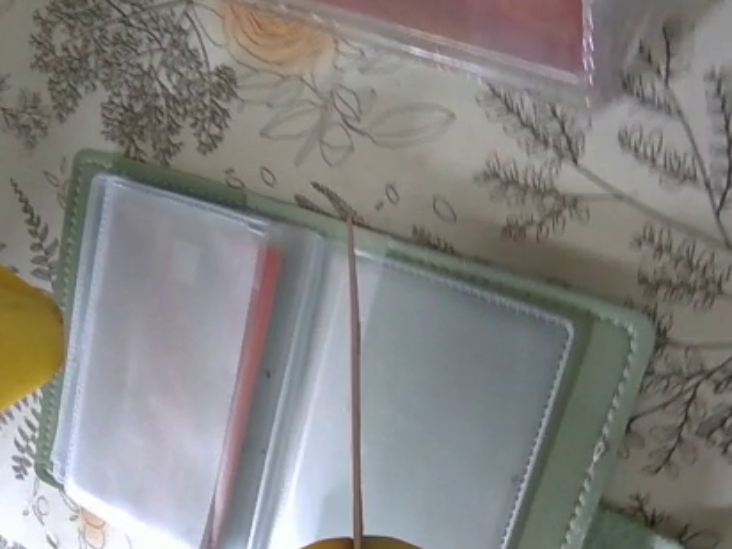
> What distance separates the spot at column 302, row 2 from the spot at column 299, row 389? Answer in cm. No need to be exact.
Around 9 cm.
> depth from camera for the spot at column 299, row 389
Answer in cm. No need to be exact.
Around 17 cm.
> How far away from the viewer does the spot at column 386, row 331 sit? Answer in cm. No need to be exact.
Around 16 cm.
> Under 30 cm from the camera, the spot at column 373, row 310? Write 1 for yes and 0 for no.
1
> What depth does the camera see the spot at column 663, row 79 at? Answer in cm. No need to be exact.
Around 13 cm.
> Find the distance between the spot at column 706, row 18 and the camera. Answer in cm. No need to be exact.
Around 13 cm.
